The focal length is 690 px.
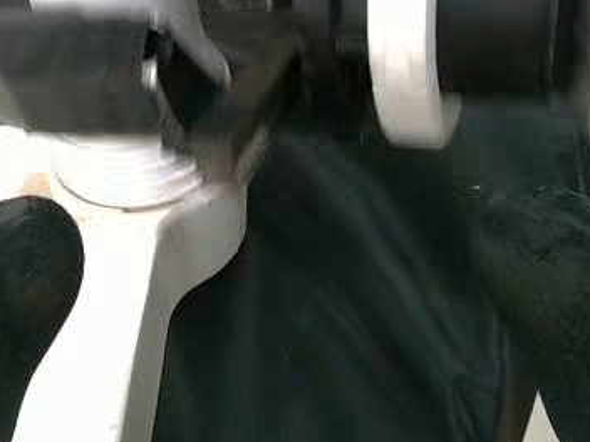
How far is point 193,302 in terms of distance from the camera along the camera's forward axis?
203 mm

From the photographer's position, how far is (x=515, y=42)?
111 mm

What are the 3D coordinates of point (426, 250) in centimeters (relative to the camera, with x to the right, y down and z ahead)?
(3.9, 0.9, 21.7)

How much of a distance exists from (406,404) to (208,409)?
5.1cm

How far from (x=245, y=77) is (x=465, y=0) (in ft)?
0.130

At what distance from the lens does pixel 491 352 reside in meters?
0.196

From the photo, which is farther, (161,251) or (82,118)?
(161,251)

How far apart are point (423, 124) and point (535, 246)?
42 millimetres

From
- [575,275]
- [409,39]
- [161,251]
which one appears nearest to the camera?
[575,275]

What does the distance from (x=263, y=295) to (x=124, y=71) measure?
10.6cm

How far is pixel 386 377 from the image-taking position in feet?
0.620

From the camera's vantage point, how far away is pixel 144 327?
0.534 ft

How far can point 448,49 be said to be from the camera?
0.378 ft

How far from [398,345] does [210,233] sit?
0.060 m

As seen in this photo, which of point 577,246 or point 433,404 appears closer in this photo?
point 577,246

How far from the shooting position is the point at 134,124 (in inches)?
4.72

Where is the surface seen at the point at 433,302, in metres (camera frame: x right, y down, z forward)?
(0.039, 0.023, 0.205)

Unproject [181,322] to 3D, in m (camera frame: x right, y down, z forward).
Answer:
(-0.033, 0.029, 0.198)

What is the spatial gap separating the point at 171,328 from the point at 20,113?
86mm

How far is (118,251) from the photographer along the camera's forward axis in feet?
0.559

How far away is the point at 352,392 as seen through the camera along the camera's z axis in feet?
0.609

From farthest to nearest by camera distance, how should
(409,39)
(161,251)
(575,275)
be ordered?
(161,251), (409,39), (575,275)

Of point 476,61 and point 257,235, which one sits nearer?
point 476,61
